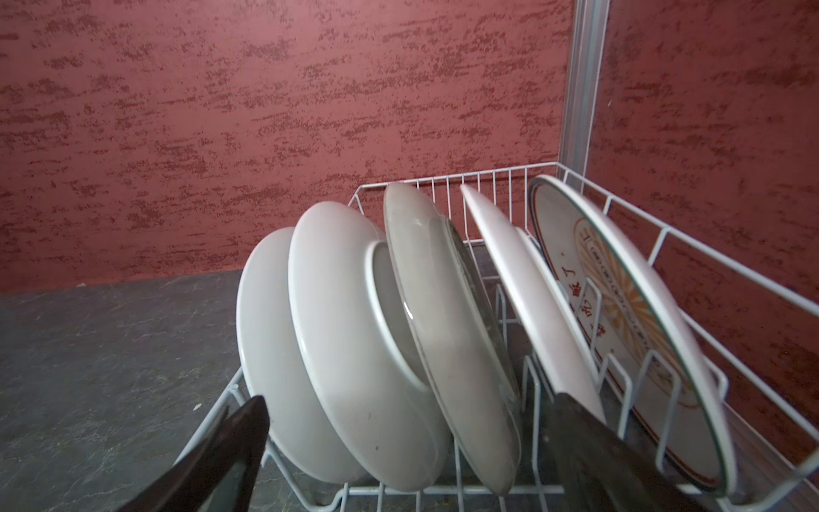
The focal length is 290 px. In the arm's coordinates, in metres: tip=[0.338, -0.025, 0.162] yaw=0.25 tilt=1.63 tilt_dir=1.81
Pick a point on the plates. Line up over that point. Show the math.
Plates: pixel (355, 331)
Spot straight below the gripper: below the picture
Offset right in the picture ≈ -0.026 m
Offset up in the picture ≈ 0.056 m
Picture right, in the arm's axes = (cos(yaw), sin(yaw)) = (cos(0.25), sin(0.25)) = (0.969, 0.247)
Picture up, in the arm's axes = (-sin(yaw), cos(yaw)) = (-0.247, 0.969)
Move = offset right × picture right + offset up × picture up = -0.026 × (0.969, 0.247) + 0.056 × (-0.247, 0.969) = (-0.039, 0.048) m
Goal = tip + move = (0.338, -0.025) + (-0.039, 0.048) = (0.299, 0.023) m
Length of the move = √((-0.039)² + 0.048²) = 0.062 m
Lined up before moving (within 0.02 m)? 0.062 ≥ 0.02, so no
